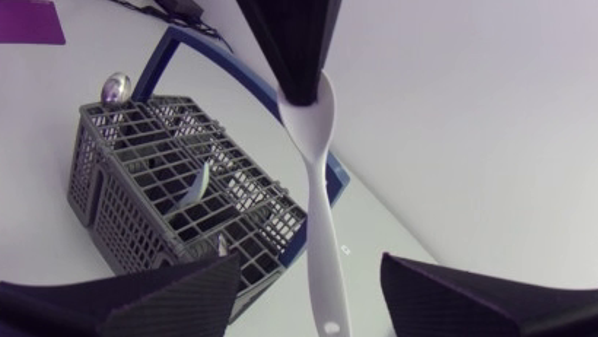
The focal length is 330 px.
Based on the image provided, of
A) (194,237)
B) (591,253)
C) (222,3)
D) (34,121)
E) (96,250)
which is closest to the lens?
(194,237)

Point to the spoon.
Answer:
(321, 207)

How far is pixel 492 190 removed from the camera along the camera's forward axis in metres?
0.64

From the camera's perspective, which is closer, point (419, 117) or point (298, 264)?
point (298, 264)

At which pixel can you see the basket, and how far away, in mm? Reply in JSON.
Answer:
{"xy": [126, 178], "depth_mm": 226}

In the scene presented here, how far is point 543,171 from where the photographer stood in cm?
57.2

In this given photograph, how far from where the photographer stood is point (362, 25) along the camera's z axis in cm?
76.7

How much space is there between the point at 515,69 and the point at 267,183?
1.969 feet

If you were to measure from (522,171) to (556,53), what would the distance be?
0.28m

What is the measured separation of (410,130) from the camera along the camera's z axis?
0.73 meters

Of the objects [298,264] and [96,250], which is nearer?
[96,250]

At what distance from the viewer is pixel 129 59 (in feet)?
1.97

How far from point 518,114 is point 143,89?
27.12 inches

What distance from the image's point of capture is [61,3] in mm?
597

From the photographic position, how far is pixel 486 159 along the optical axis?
2.110 feet

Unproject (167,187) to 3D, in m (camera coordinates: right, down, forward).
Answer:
(-0.106, 0.015, 0.251)

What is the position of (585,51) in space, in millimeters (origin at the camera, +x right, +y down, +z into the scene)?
(611, -259, 480)

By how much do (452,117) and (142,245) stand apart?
662 mm

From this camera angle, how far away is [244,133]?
647mm
